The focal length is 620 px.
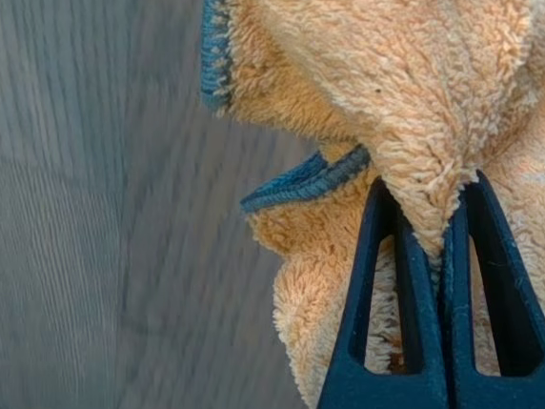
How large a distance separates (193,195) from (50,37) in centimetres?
8.7

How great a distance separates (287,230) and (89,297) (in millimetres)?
243

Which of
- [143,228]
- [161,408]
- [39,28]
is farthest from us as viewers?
[161,408]

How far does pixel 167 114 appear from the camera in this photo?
10.65 inches

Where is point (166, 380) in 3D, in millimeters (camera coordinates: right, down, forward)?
(-62, 105, 383)

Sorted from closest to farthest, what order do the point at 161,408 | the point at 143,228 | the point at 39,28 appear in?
the point at 39,28 → the point at 143,228 → the point at 161,408

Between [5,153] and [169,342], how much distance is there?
131mm

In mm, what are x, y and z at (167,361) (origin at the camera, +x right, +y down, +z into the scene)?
(-60, 91, 372)

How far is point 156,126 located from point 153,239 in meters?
0.066

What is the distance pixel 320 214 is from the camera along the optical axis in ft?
0.440

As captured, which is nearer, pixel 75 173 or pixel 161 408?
pixel 75 173

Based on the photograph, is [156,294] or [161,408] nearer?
[156,294]

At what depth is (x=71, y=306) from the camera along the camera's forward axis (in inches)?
14.39

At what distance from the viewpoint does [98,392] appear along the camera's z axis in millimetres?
409

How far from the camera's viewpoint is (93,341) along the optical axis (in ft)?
1.245

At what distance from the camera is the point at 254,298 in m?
0.320

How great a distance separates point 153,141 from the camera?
282 millimetres

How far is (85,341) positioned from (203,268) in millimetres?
108

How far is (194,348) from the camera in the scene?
0.358 m

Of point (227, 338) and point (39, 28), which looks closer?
point (39, 28)

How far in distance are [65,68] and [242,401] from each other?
21.3cm

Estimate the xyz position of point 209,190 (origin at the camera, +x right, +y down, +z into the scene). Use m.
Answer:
(-0.028, -0.007, 0.288)

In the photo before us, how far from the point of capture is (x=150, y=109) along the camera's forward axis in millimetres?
272
